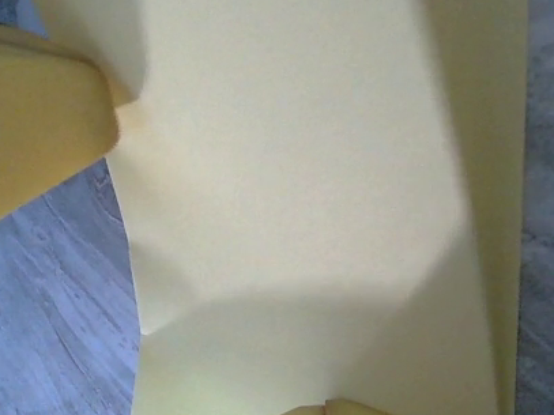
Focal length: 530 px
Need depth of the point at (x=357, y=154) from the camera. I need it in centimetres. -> It's roughly 7.3cm from the lens.
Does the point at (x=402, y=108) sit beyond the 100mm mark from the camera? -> No.
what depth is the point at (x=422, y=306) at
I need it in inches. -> The point at (x=422, y=306) sits about 2.8in away.
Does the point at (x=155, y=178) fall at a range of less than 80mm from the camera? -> No.
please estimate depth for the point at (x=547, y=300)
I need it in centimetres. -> It's about 5.9cm away.
